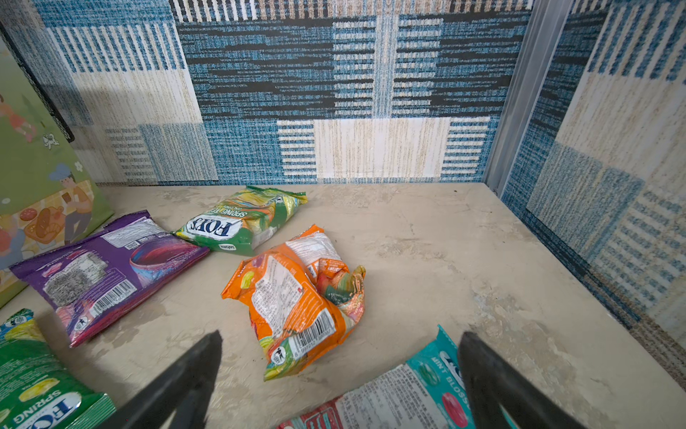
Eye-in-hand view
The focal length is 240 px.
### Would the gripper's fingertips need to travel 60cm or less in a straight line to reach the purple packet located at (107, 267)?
yes

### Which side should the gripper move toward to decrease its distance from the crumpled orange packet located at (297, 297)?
left

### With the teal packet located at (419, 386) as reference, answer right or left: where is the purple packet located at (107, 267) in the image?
left

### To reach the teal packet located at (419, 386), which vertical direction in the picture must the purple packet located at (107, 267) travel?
down

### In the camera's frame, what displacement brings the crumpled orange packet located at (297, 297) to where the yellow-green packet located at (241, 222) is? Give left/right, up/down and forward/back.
left: 8.8cm, up: 5.1cm, forward: 10.8cm

